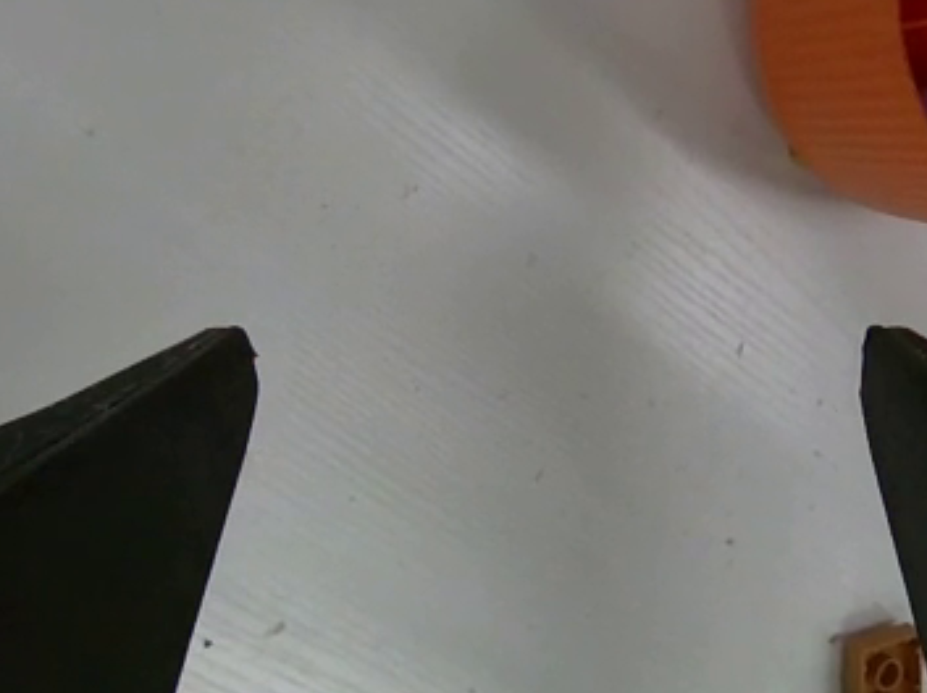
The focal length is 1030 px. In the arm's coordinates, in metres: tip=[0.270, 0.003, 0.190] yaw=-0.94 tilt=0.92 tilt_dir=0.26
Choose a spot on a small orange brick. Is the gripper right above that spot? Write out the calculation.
Small orange brick: pixel (883, 657)
Going straight down, the gripper lands at: (321, 264)
Gap right in the image: about 0.218 m
Gap up in the image: about -0.168 m
Image right, in the arm's axes = (cos(yaw), sin(yaw)) = (cos(-0.94), sin(-0.94)) = (0.590, -0.808)
Image up, in the arm's axes = (-sin(yaw), cos(yaw)) = (0.808, 0.590)
Move = gap right * image right + gap up * image up = 0.218 * (0.590, -0.808) + (-0.168) * (0.808, 0.590) = (-0.007, -0.275) m
Target = tip + move = (0.270, 0.003) + (-0.007, -0.275) = (0.263, -0.272) m
Length of the move = sqrt((-0.007)^2 + (-0.275)^2) = 0.275 m
Lined up (within 0.02 m)? 0.275 >= 0.02, so no
